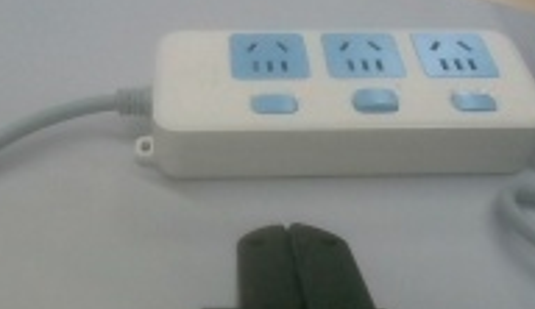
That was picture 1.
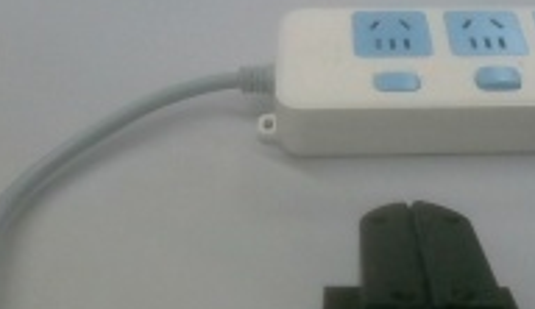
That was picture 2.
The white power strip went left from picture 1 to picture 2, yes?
No

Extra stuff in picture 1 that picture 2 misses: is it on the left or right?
Right

